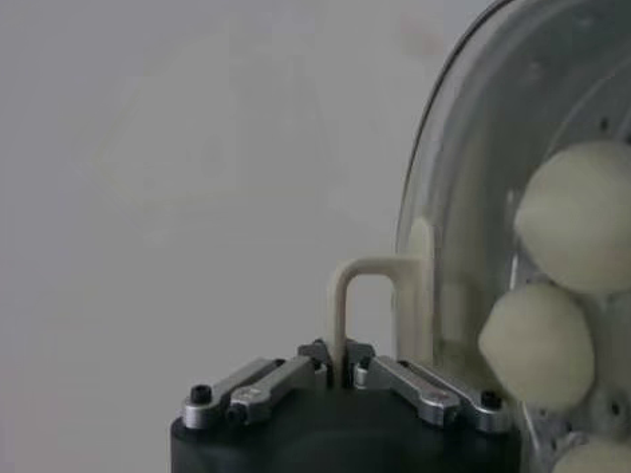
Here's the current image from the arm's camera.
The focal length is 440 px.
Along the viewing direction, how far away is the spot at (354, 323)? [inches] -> 20.7 in.
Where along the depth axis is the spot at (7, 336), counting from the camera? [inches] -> 20.4 in.
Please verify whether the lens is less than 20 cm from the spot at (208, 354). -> No.
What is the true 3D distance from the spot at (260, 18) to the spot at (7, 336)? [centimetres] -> 49.2 cm.
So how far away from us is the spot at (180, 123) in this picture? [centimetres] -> 53.4 cm.
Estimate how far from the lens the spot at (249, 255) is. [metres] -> 0.522 m.
